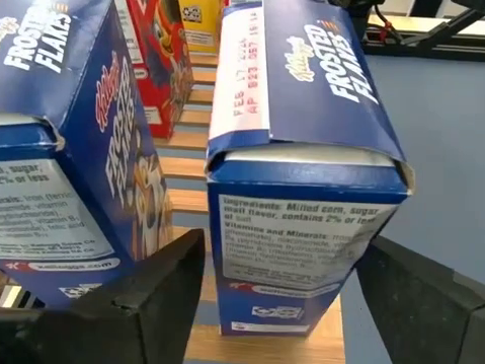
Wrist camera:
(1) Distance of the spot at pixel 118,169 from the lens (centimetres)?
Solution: The camera is 10.3 cm from the spot at pixel 118,169.
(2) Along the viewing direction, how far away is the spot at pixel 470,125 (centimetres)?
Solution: Close to 50.7 cm.
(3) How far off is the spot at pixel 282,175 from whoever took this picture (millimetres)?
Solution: Around 62 mm.
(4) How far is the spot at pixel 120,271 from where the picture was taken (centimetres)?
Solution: It's 10.9 cm away.
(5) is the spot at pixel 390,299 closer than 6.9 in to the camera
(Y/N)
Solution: Y.
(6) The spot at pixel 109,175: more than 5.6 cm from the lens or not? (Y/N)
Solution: Y.
